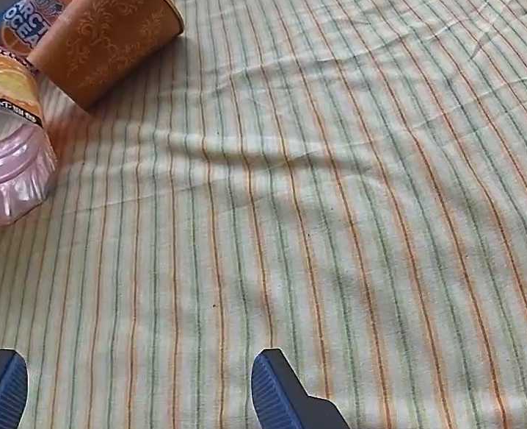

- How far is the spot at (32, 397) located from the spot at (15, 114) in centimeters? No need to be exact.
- Around 13 centimeters
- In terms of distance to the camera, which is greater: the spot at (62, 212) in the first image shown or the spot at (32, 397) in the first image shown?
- The spot at (62, 212) in the first image shown
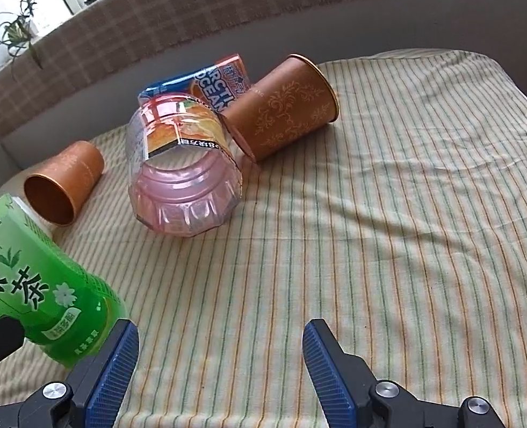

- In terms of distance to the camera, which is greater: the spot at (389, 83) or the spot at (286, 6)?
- The spot at (286, 6)
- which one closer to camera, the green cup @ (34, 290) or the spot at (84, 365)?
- The spot at (84, 365)
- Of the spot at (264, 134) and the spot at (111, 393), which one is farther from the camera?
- The spot at (264, 134)
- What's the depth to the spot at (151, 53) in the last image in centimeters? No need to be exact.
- Around 46 centimeters
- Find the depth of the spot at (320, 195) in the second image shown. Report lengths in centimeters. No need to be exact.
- Around 23 centimeters
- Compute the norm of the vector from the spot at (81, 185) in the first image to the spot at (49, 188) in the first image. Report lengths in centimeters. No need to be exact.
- Around 2 centimeters
